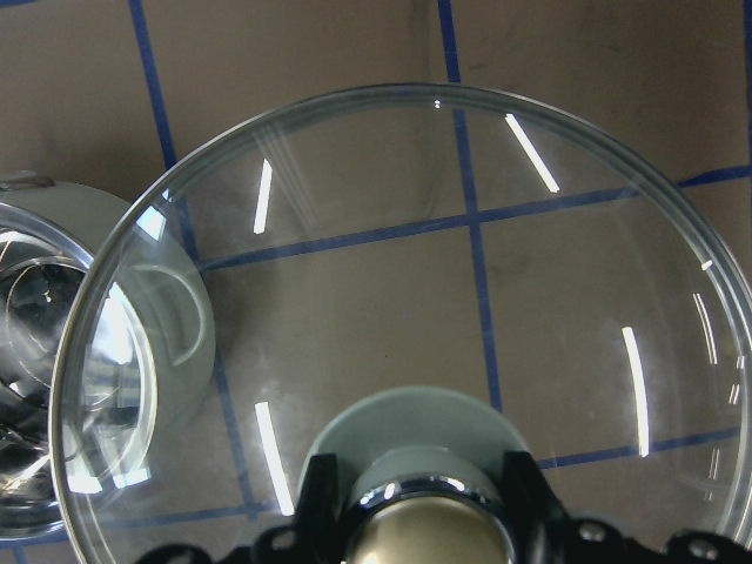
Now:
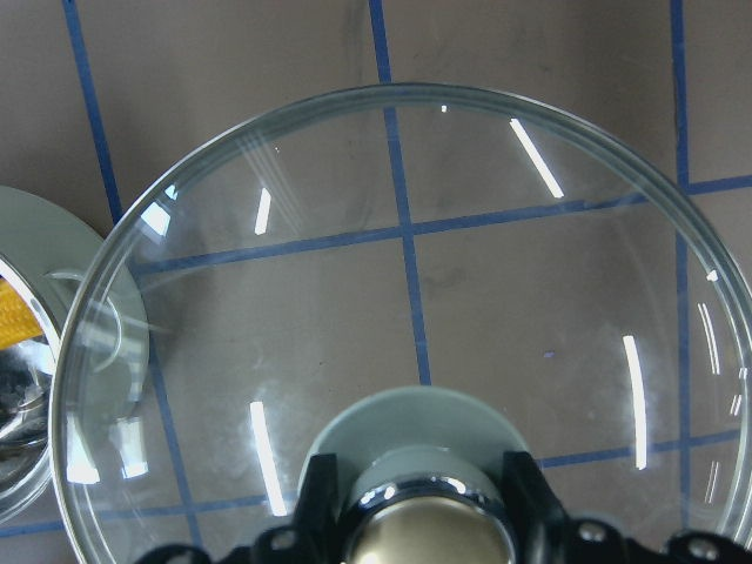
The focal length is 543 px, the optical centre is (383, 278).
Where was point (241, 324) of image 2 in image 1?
[307, 317]
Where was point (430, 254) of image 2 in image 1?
[497, 242]
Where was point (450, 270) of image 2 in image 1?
[518, 258]
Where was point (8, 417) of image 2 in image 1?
[79, 414]
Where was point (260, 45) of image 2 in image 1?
[325, 34]
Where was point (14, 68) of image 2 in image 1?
[79, 65]
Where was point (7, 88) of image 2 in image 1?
[73, 85]
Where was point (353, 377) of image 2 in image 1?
[419, 369]
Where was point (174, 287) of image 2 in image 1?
[241, 280]
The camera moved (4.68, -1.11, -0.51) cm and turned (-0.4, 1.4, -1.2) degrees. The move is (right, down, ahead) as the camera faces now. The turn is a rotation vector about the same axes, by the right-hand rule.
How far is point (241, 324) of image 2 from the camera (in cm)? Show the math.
Match in image 1: (307, 317)
Lens distortion: small
With the camera's turn undone = (307, 317) rotated by (0.4, -1.4, 1.2) degrees = (293, 312)
Shift in x = 293 - 241 = 52 px
Pixels from centre = 293 - 383 = -90 px
Depth = (focal length * move right - pixels from centre * move ahead) / shift = (543 * 4.68 - (-90) * (-0.51)) / 52 = (2541.24 - 45.9) / 52 = 2495.34 / 52 = 48.0 cm
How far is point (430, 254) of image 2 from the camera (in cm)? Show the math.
Match in image 1: (497, 242)
Lens distortion: small
With the camera's turn undone = (497, 242) rotated by (0.4, -1.4, 1.2) degrees = (484, 241)
Shift in x = 484 - 430 = 54 px
Pixels from centre = 484 - 383 = 101 px
Depth = (focal length * move right - pixels from centre * move ahead) / shift = (543 * 4.68 - 101 * (-0.51)) / 54 = (2541.24 - (-51.51)) / 54 = 2592.75 / 54 = 48.0 cm
